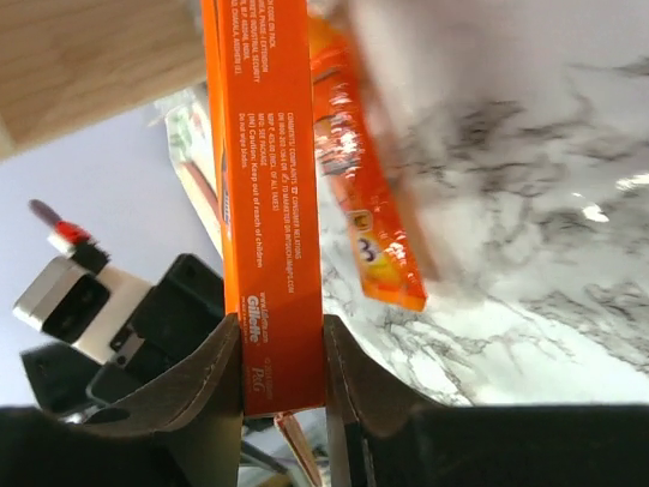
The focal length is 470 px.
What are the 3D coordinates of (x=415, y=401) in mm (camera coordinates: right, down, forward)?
(15, 26, 79)

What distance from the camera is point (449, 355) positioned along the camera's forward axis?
0.33 metres

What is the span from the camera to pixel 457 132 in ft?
0.72

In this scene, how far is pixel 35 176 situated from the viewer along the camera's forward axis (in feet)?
2.77

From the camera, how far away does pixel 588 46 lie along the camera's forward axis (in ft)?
0.50

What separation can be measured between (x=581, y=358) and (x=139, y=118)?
896mm

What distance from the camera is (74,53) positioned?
0.43 m

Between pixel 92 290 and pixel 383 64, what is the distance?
0.21 metres

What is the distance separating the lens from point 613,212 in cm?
17.0

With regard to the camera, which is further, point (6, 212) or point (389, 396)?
point (6, 212)

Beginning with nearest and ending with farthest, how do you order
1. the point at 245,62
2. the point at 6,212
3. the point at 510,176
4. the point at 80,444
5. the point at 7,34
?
the point at 80,444, the point at 245,62, the point at 510,176, the point at 7,34, the point at 6,212

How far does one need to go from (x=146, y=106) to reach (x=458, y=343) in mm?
821

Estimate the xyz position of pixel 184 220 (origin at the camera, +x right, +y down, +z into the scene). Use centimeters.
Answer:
(-28.6, -4.7, 94.9)

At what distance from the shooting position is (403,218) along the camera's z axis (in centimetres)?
29.8

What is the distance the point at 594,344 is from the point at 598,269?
41 millimetres

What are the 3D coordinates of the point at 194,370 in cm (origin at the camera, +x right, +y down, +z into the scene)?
(-2.7, 2.6, 9.5)

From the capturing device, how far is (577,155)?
0.566 ft

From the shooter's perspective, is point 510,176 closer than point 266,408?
No

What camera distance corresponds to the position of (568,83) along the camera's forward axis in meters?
0.16

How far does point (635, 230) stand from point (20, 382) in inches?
38.79

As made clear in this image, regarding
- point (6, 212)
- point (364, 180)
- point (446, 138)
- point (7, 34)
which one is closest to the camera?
point (446, 138)

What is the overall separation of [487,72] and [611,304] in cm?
10.4

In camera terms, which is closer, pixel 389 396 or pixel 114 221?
pixel 389 396
